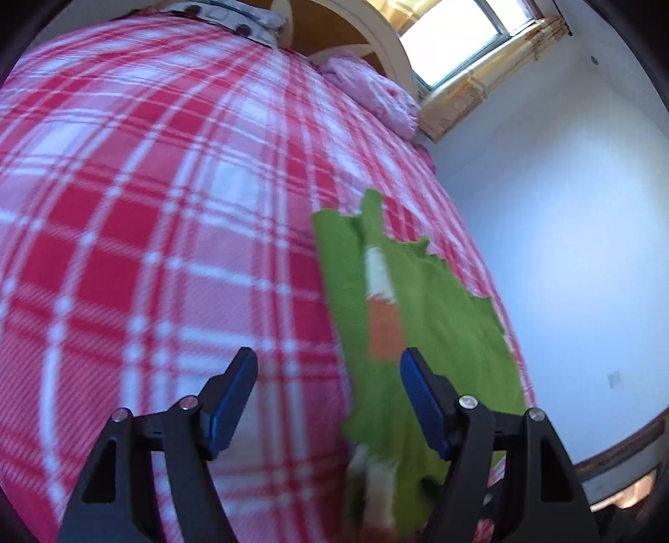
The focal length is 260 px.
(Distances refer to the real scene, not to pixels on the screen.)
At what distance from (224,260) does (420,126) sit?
1754 mm

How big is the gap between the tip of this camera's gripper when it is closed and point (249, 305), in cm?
4.8

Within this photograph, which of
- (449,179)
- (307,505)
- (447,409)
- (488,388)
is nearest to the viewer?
(447,409)

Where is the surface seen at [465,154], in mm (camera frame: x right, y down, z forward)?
(1139, -1085, 1676)

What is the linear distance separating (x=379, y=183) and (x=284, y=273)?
0.930ft

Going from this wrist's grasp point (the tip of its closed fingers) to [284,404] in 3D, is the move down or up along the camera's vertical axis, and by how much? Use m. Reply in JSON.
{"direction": "down", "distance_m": 0.025}

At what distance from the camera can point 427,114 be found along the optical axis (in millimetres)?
1284

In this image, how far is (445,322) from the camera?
250 mm

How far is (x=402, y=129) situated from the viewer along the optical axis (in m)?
1.017

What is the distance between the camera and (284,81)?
438 mm

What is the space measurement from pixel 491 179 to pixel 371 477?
213.3 centimetres

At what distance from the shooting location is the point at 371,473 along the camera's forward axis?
0.333 feet

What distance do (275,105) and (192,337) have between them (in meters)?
0.351

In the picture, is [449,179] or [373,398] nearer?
[373,398]

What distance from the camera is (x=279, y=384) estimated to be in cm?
12.2

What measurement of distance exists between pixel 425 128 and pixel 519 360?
152.6 centimetres

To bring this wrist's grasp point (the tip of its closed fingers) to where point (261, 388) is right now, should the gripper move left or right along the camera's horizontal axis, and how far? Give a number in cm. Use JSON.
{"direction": "left", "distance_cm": 3.1}

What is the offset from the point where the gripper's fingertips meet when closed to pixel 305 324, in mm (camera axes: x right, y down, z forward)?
(-13, -12, 21)

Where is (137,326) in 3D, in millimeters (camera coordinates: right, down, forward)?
(-83, 18, 89)

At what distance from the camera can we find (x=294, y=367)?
13.2 centimetres

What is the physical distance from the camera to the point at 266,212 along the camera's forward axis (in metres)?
0.176

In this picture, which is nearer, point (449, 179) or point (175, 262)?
point (175, 262)

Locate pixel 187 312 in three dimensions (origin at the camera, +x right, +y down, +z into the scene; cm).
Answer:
(-6.6, 1.2, 10.9)

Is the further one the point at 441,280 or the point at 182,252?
the point at 441,280

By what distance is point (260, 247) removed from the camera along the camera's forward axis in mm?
158

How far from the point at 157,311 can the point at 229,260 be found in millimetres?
52

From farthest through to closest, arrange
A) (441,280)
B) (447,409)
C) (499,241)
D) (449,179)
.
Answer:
(449,179) → (499,241) → (441,280) → (447,409)
